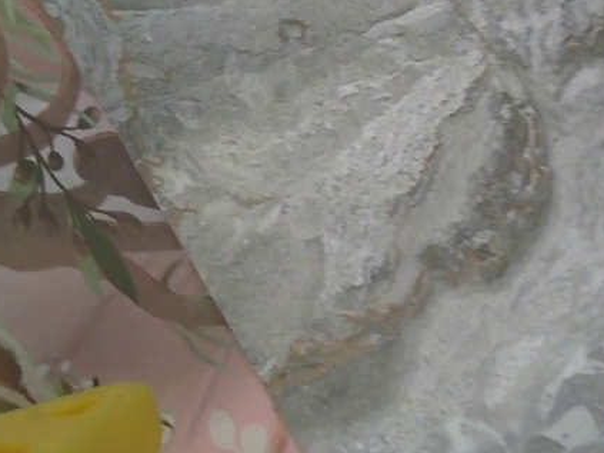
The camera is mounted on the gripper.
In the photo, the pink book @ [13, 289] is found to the left of the gripper.
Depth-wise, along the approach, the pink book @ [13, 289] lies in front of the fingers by 24 millimetres.
